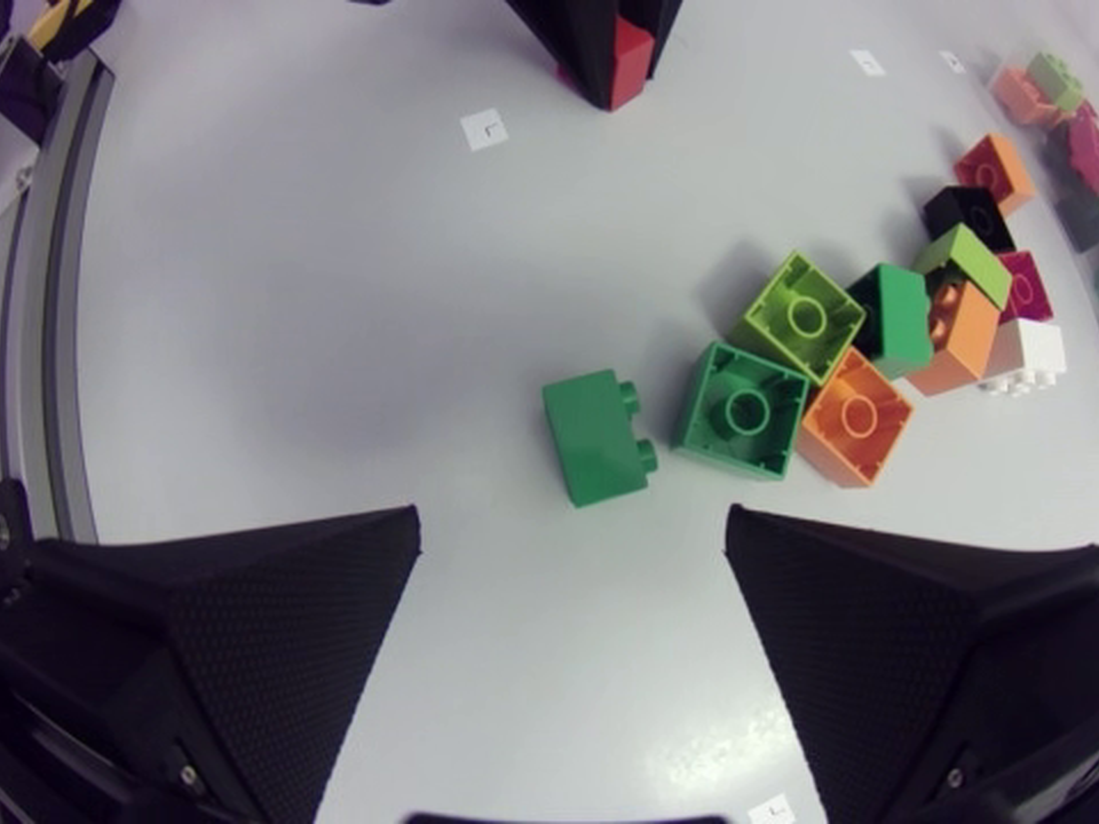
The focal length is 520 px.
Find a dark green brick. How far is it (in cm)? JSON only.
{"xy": [601, 436], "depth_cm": 12.9}
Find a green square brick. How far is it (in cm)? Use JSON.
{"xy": [742, 408], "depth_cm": 14.8}
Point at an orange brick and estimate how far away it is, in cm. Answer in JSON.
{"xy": [857, 424], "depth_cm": 14.6}
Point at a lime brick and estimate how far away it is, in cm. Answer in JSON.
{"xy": [804, 310], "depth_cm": 15.2}
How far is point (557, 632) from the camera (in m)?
0.148
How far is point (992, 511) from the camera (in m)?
0.158
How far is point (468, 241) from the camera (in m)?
0.171
